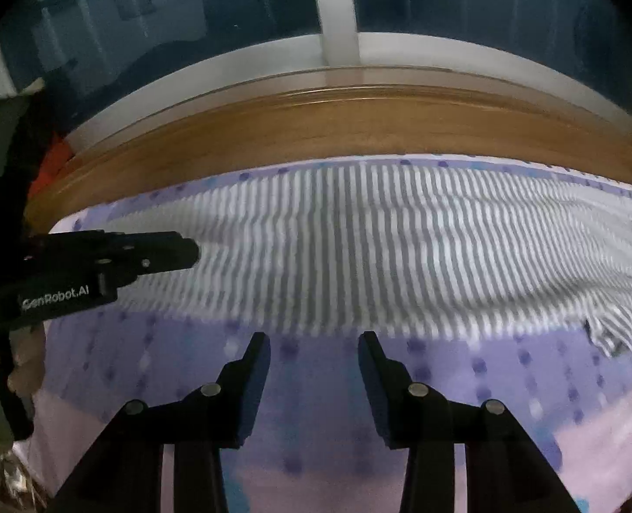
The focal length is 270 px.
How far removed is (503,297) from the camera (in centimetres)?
16.2

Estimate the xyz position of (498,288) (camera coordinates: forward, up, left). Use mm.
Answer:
(167, -22, -138)

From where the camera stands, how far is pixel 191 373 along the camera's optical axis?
0.524 feet

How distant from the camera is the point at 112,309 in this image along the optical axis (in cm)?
19.9

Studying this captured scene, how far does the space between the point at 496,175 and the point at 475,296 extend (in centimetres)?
15.1

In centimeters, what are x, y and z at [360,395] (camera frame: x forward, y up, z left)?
(14.1, -8.2, -2.7)

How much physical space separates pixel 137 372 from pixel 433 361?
0.22 meters

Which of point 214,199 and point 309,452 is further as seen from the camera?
point 214,199

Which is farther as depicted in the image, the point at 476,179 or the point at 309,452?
the point at 476,179

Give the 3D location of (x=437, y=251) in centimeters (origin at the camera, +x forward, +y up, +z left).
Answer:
(19.1, 0.5, -9.3)

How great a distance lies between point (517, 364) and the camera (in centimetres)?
13.2

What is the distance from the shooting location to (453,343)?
0.15 meters

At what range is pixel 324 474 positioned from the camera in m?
0.12

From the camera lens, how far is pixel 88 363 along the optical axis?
0.17m

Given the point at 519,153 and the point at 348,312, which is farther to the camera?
the point at 519,153

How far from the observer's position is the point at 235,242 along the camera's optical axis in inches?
8.60

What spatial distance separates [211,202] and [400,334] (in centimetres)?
21.1

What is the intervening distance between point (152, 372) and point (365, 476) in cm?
16.6

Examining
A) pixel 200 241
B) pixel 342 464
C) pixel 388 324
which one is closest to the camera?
pixel 342 464

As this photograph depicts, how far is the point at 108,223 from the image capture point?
0.27 m

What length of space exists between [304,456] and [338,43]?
429 millimetres

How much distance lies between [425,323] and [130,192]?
1.278 ft

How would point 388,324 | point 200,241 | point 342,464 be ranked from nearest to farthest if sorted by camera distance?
point 342,464, point 388,324, point 200,241
